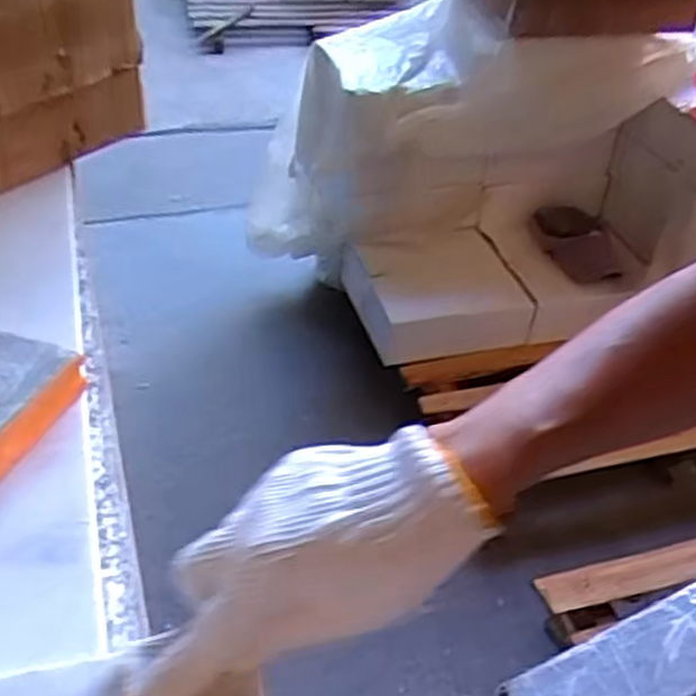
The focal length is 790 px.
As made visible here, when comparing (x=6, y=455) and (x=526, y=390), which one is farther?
(x=6, y=455)

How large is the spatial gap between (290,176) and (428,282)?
0.459 m

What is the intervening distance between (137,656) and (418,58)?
4.554ft

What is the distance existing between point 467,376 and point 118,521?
1.189 metres

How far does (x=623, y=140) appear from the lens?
1600mm

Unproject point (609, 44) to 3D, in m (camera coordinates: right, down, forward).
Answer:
(0.485, -0.562, 1.472)

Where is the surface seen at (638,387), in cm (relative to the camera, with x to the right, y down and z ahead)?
(13.1, 1.8, 35.3)

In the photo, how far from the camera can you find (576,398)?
1.138ft

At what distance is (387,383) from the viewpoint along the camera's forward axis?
171.5 cm

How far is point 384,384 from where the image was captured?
1.710 m

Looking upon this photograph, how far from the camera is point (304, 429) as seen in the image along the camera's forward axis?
168.5 centimetres

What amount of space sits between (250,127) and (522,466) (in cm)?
228.3

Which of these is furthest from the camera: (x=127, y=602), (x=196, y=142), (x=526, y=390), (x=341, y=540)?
(x=196, y=142)

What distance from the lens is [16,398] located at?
0.452 meters

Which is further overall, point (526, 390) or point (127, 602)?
point (127, 602)

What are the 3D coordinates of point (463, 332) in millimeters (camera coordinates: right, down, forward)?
(228, -30, 1552)

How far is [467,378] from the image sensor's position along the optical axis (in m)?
1.573

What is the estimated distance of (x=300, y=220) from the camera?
1.844 m

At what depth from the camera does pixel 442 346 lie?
1.548 metres

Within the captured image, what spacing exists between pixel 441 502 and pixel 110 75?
60.7 cm

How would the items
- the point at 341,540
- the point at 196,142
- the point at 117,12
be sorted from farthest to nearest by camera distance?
the point at 196,142, the point at 117,12, the point at 341,540

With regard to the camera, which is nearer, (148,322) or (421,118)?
(421,118)

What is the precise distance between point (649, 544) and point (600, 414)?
3.546ft
